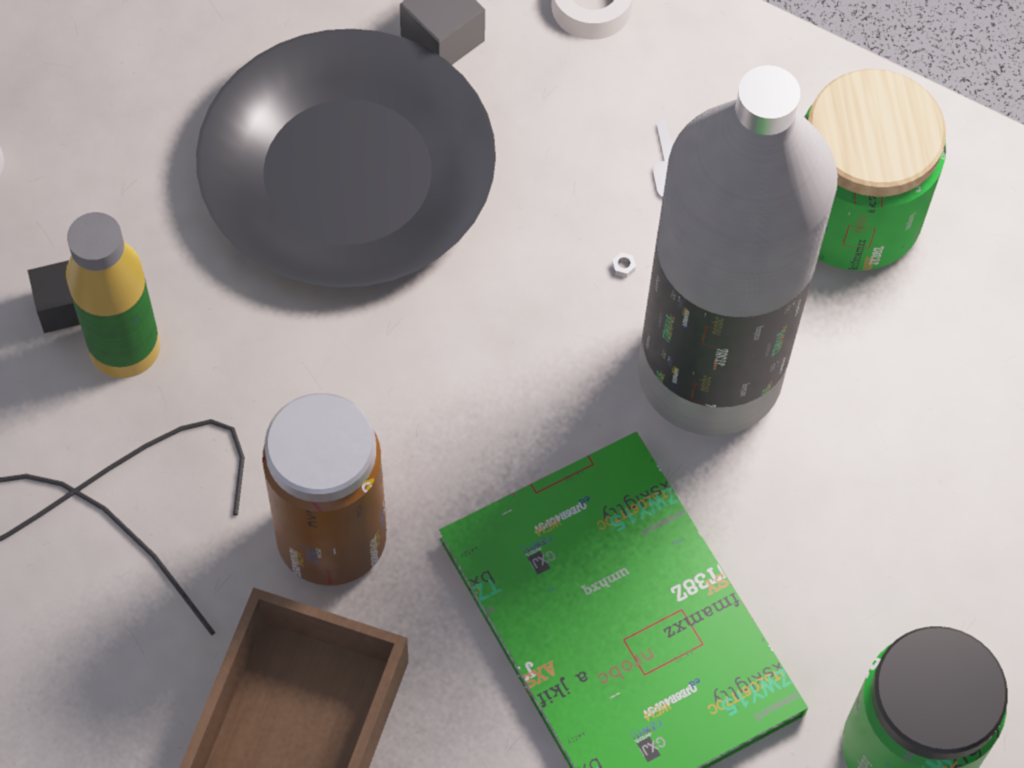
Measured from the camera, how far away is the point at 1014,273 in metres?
1.519

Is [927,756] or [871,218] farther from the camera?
[871,218]

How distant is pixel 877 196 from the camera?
1439 millimetres

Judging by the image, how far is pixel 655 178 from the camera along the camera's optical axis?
153.9cm

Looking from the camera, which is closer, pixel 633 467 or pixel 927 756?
pixel 927 756

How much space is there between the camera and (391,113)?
1555mm

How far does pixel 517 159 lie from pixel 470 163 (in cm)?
3.6

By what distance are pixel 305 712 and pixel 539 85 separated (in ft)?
1.435

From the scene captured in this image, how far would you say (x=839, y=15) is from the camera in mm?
2405

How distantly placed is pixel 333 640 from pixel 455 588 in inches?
3.08

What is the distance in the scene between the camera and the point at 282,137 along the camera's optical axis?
1546 millimetres

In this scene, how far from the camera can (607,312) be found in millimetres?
1502

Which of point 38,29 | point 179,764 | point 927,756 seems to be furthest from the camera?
point 38,29

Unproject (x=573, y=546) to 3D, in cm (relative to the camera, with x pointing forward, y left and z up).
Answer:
(142.0, -3.5, -9.3)

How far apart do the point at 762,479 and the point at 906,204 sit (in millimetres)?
182

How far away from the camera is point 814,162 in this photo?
125.0cm

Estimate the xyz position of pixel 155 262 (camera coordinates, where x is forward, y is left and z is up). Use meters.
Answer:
(1.511, 0.218, 0.074)
